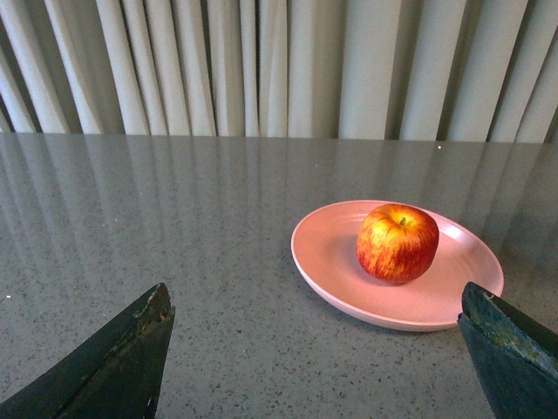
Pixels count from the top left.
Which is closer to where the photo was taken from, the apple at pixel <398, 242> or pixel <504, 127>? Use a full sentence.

Comparing how far the apple at pixel <398, 242> and pixel <504, 127> are from the camera, the nearer is the apple at pixel <398, 242>.

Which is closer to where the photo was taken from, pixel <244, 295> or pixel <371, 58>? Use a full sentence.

Comparing how far pixel <244, 295> and pixel <371, 58> are from the camera, the nearer is pixel <244, 295>.

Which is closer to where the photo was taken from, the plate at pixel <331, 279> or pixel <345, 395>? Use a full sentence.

Comparing how far the plate at pixel <331, 279> and pixel <345, 395> are from the camera, the nearer is pixel <345, 395>.

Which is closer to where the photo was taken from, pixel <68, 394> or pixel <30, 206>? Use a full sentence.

Comparing how far pixel <68, 394> and pixel <30, 206> are from the camera, the nearer is pixel <68, 394>.

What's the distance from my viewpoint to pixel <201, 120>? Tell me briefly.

From the lens, pixel <201, 120> is about 28.0 inches away.

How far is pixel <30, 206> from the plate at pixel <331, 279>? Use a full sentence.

Taking depth into account, pixel <30, 206> and the plate at pixel <331, 279> are 16.1 inches apart.

